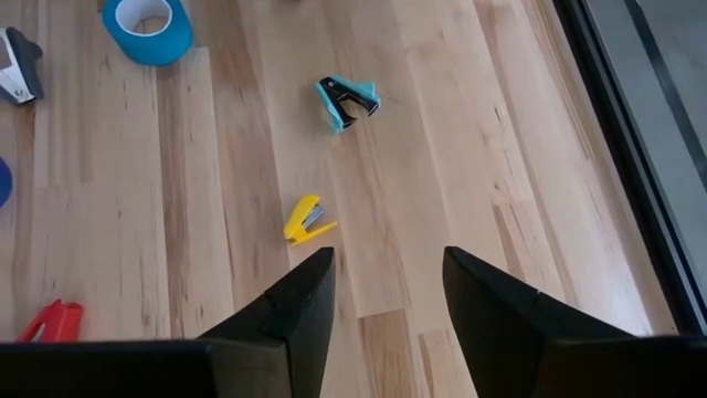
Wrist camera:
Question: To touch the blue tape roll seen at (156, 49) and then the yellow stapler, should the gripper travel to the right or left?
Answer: right

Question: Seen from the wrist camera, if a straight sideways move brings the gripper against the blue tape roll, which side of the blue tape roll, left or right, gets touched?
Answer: right

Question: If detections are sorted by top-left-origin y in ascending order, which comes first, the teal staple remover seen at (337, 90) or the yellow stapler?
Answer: the teal staple remover

